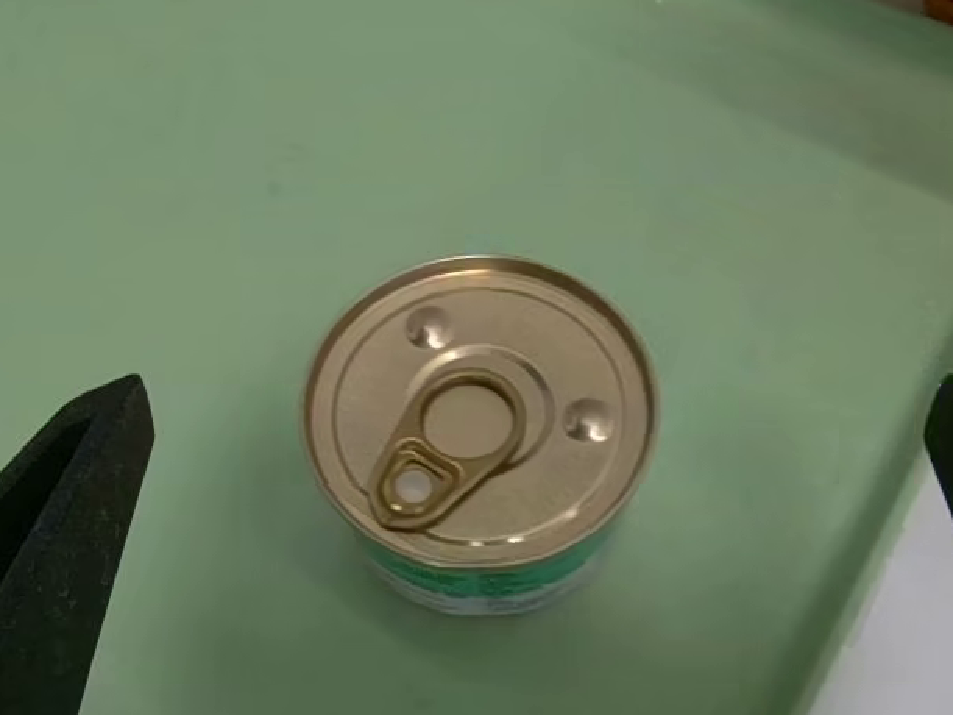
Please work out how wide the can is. 2.5in.
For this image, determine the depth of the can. 7.5in.
